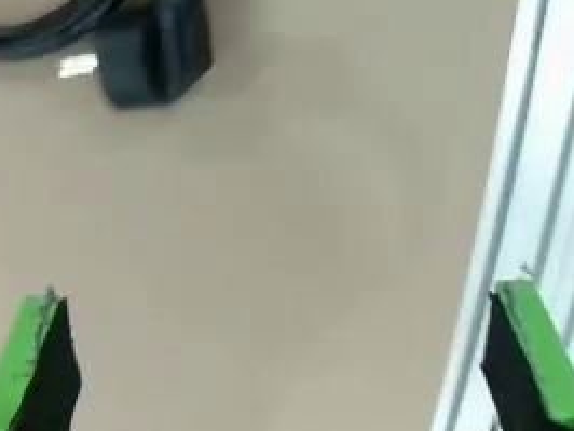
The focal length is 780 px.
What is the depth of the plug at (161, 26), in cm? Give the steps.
Actual size ≈ 3.4 cm
Opposite edges: (135, 5), (210, 66)
Size in pixels = √((210 − 135)² + (66 − 5)²) = 97 px
Distance from the camera = focal length × actual size / size in pixels = 780 × 3.4 / 97 = 27.3 cm
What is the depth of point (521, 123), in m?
0.434
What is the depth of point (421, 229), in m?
0.301
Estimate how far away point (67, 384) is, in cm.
13.1
